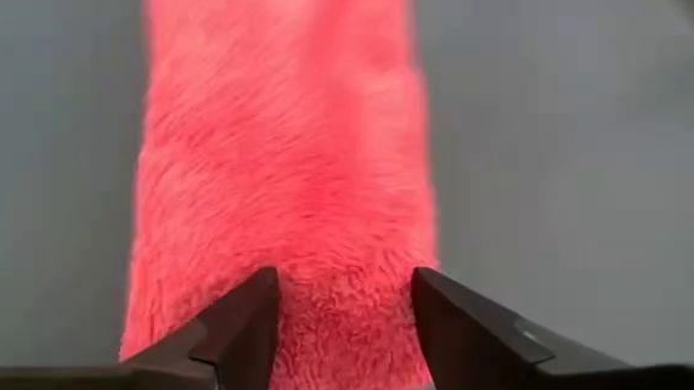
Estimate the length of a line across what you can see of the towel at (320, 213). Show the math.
Real span ≈ 8.6 cm
Endpoints: (135, 202), (434, 221)
Apparent span = √((434 - 135)² + (221 - 202)²) = 300 px
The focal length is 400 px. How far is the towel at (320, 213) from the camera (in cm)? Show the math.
Distance = focal length · real span / apparent span = 400 · 8.6 / 300 = 11.5 cm
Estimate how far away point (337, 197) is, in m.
0.113
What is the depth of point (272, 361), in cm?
9.6
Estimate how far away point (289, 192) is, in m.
0.112
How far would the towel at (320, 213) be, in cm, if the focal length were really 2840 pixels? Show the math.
Distance = focal length · real span / apparent span = 2840 · 8.6 / 300 = 81.4 cm
